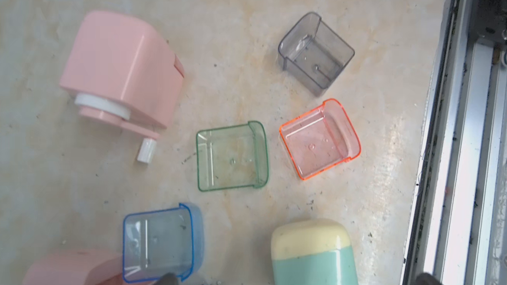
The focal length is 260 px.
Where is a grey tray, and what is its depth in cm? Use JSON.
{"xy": [313, 54], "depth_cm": 26.6}
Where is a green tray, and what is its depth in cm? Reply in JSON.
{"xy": [231, 156], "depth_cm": 24.4}
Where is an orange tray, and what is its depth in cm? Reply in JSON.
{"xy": [318, 138], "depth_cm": 25.2}
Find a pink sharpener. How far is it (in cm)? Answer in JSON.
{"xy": [122, 66], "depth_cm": 18.1}
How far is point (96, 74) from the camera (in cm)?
17.8
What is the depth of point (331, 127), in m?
0.255
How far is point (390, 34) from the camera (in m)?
0.284
